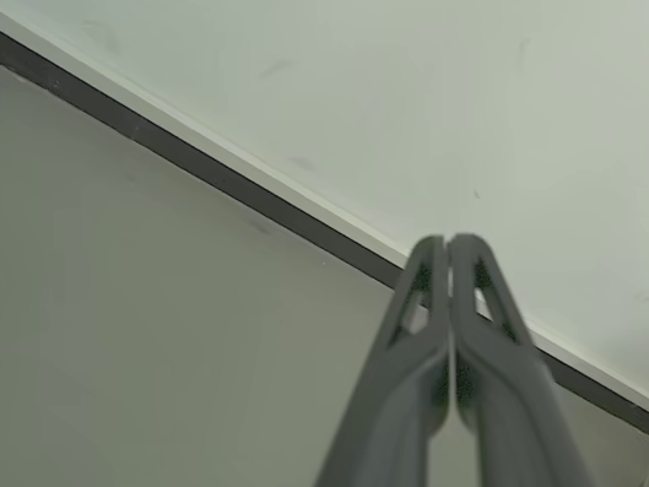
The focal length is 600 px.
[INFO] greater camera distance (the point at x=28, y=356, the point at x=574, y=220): point at x=574, y=220
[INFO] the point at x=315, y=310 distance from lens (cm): 74.1
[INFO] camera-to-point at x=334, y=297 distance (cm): 77.0
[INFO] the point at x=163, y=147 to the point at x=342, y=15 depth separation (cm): 15.3
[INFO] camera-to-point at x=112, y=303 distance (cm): 62.7
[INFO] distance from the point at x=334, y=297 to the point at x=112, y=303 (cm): 25.9
